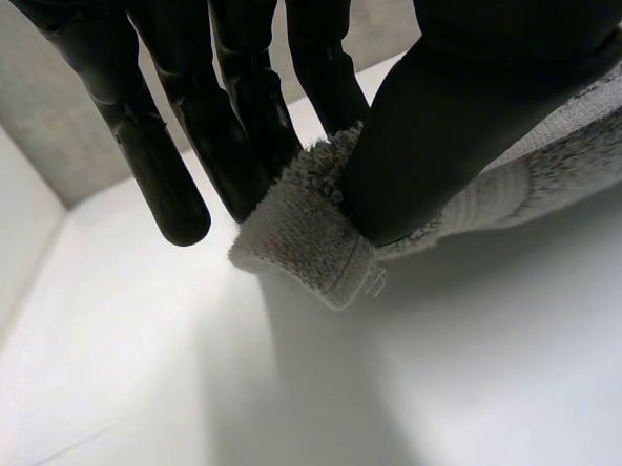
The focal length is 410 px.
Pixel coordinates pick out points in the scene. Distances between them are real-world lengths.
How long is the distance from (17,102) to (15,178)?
0.401 ft

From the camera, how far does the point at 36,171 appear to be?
0.663 metres

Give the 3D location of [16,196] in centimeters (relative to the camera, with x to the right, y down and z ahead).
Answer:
(-42.8, -5.3, 58.5)

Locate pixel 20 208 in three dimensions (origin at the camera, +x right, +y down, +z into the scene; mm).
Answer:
(-418, -36, 581)

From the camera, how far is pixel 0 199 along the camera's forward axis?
1.798 ft

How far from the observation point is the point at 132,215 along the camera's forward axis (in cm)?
56.3

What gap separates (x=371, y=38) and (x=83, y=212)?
1.882 feet

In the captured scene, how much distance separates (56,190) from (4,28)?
0.248 meters

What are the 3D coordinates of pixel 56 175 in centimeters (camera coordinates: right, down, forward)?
(-42.9, -9.6, 68.0)

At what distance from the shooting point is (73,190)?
698 mm

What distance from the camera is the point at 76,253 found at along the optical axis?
0.529 metres

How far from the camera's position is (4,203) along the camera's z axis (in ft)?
1.816

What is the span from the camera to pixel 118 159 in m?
0.697

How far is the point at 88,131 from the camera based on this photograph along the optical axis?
2.183 ft

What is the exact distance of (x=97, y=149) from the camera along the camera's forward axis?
68.1 centimetres

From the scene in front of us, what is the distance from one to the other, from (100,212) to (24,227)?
10.1cm
